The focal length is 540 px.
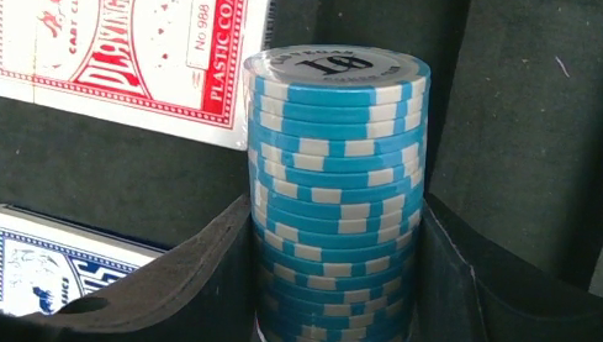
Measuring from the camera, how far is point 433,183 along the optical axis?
6.02 inches

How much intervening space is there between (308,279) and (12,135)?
0.12 meters

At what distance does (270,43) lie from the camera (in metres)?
0.15

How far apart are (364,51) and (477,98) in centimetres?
3.8

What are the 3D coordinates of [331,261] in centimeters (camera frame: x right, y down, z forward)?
(0.6, 1.8, 11.1)

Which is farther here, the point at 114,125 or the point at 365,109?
the point at 114,125

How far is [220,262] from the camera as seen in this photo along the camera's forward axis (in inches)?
3.83

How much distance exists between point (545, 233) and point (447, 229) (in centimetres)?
8.0

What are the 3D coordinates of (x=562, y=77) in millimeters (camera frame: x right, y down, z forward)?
(80, -29, 156)

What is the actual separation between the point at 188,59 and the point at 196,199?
1.75 inches

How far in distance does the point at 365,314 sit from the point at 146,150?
92 millimetres

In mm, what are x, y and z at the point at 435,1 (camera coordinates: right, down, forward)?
(41, -51, 157)

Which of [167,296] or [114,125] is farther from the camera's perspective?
[114,125]

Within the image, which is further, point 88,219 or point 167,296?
point 88,219

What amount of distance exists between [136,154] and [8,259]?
6.3 cm

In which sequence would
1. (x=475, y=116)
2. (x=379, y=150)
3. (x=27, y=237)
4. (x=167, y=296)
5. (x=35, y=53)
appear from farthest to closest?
(x=27, y=237)
(x=35, y=53)
(x=475, y=116)
(x=379, y=150)
(x=167, y=296)

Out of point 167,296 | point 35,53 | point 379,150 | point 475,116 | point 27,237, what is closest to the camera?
point 167,296

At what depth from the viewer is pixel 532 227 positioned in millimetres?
173

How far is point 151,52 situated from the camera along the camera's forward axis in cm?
15.7

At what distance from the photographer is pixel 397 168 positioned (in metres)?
0.11

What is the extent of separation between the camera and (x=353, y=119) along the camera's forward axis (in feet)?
0.33

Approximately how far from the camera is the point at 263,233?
0.12 meters

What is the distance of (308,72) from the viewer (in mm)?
108
